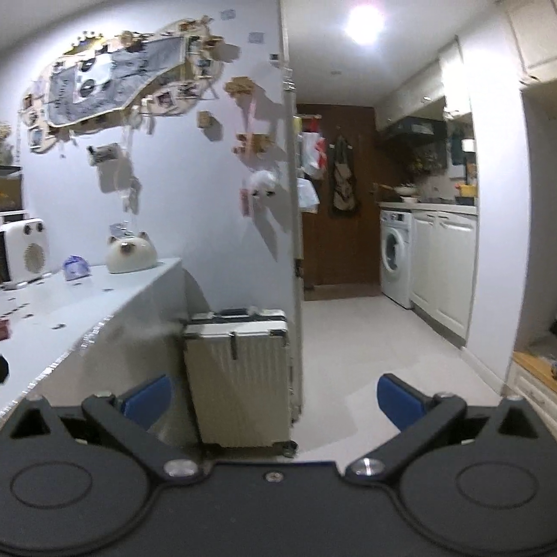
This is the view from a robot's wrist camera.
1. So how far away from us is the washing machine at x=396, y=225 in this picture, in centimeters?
about 262.2 centimeters
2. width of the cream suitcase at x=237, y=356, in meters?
about 0.347 meters
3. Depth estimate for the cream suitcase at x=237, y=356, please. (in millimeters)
about 1007 millimeters
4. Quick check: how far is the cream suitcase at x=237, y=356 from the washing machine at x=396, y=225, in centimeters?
about 216.3 centimeters
